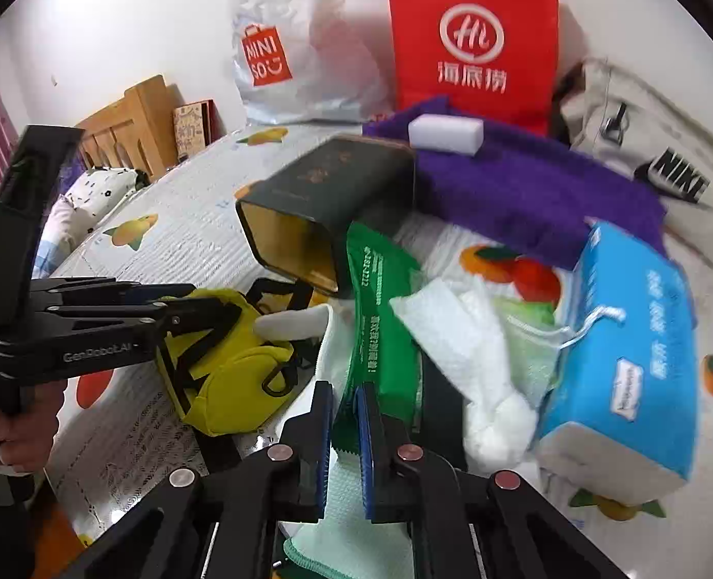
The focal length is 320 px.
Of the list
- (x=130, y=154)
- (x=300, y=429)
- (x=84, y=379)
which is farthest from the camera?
(x=130, y=154)

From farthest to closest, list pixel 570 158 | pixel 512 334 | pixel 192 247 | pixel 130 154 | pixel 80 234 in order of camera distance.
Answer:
pixel 130 154 > pixel 80 234 > pixel 570 158 > pixel 192 247 > pixel 512 334

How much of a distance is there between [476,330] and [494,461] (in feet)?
0.185

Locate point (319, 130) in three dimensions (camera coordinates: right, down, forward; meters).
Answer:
(-0.052, -0.236, 0.424)

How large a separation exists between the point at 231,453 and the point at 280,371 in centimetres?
5.3

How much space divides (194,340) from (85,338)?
78mm

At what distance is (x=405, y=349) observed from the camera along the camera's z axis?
137 mm

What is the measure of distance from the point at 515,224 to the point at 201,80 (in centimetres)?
86.0

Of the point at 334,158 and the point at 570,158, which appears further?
the point at 570,158

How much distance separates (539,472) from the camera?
12.1 cm

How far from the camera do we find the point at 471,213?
0.237m

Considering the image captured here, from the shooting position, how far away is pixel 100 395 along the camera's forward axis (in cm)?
16.1

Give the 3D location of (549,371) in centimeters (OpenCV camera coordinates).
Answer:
(9.6, 3.8, 13.0)

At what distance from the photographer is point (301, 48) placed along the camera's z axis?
326 millimetres

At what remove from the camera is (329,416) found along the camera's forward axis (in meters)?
0.096

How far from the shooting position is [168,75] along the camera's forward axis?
2.152ft

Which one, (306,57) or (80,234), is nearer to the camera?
(306,57)

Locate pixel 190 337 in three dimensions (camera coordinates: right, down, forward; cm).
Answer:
(-9.8, 2.7, 16.6)

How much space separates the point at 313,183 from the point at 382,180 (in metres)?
0.045

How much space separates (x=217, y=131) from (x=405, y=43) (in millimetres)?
621

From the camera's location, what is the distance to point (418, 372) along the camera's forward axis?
0.438ft

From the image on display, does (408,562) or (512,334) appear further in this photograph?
(512,334)

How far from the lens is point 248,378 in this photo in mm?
141
